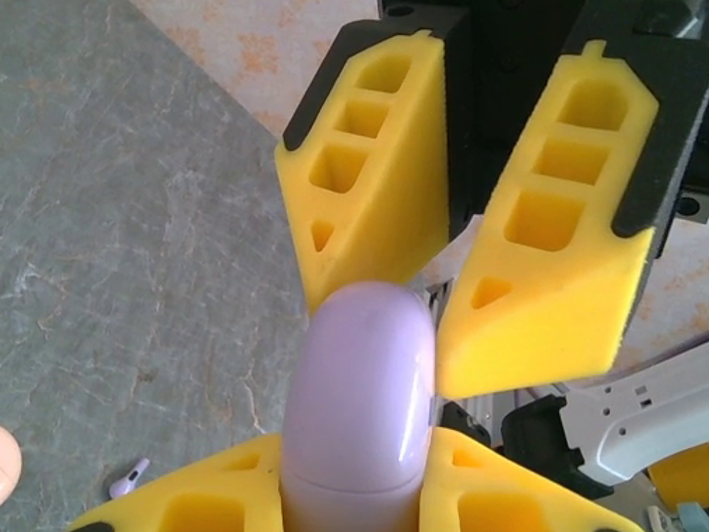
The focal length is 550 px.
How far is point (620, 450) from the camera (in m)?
0.403
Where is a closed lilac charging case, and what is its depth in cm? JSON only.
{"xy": [362, 413], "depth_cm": 6.8}
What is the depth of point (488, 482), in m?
0.072
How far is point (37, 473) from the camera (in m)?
0.301
